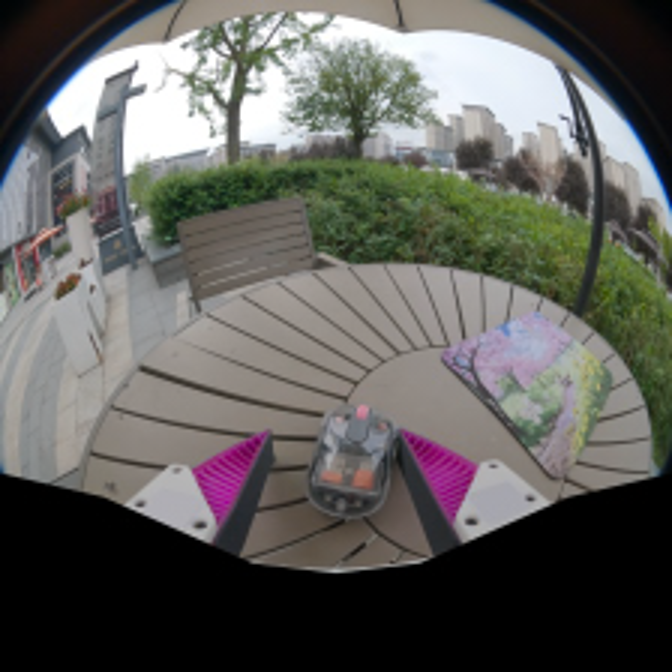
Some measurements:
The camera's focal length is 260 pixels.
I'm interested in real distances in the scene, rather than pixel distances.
Between point column 472, row 475 and point column 439, row 496, the distance is 2.0 centimeters.
Between point column 253, row 199 and point column 292, row 457, the distance is 353.3 centimeters.
Between point column 229, row 175 and point column 250, row 343, the distance is 330.2 centimeters.
The camera is separated from point column 142, row 397 by 24.3 centimeters.
Between point column 253, row 199 and point column 292, row 457, the one lying at greater depth is point column 253, row 199.
